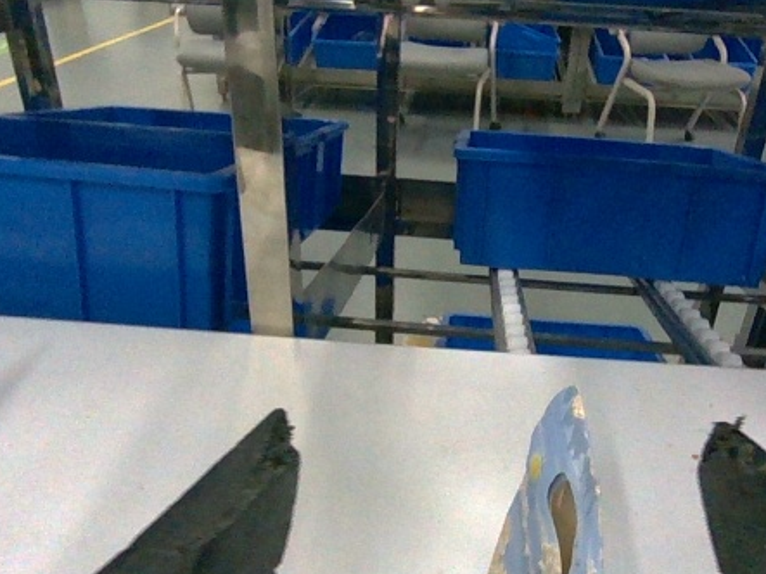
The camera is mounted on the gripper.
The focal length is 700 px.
How far in front of the end effector tip, along its axis, is the bag at pixel 547,559 (mm)? A rough figure will do.
Answer: 101 mm.
Horizontal and vertical move so the jaws point at the bag at pixel 547,559 (mm)? A rough figure will do.
Answer: Right by 32 mm, then down by 158 mm.
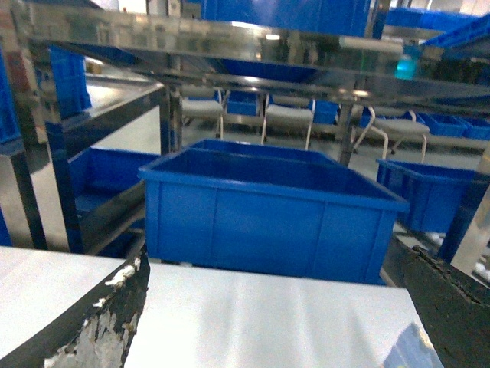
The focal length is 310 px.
How far in front of the end effector tip, along its axis, is the bag at pixel 413,355 (mm)? A rough figure will do.
Answer: 56 mm.
Horizontal and vertical move so the jaws point at the bag at pixel 413,355 (mm)? A rough figure will do.
Answer: Right by 110 mm, then down by 149 mm.
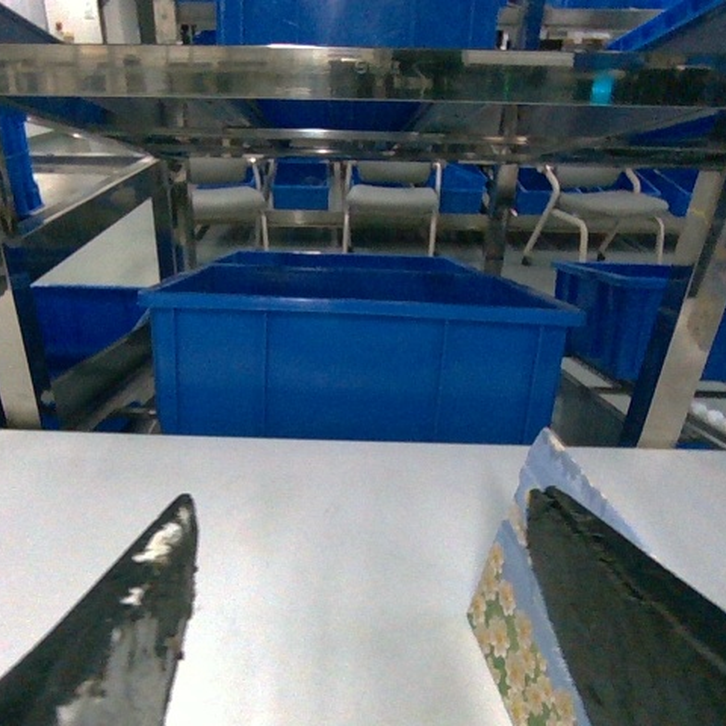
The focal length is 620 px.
How far in front of the end effector tip, along its axis, is the flowered bag at pixel 515,655 (mm)? A rough figure will do.
Answer: 144 mm.
Horizontal and vertical move so the jaws point at the flowered bag at pixel 515,655 (mm)? A rough figure will do.
Answer: Right by 108 mm, then down by 249 mm.
